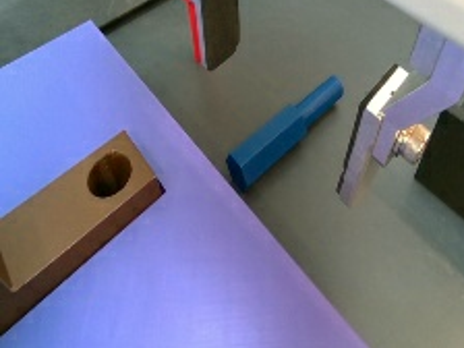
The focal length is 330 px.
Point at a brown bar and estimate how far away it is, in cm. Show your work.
Pixel: (42, 241)
Opposite edges: (32, 197), (85, 258)
Apparent span = sqrt((85 - 32)**2 + (258 - 197)**2) = 81 px
Physical span ~ 3.1 cm
Depth = focal length * physical span / apparent span = 330 * 3.1 / 81 = 12.6 cm
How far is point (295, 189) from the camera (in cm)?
21.7
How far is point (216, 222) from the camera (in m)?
0.142
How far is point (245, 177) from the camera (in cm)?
20.5
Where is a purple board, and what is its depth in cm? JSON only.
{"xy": [193, 320], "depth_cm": 12.1}
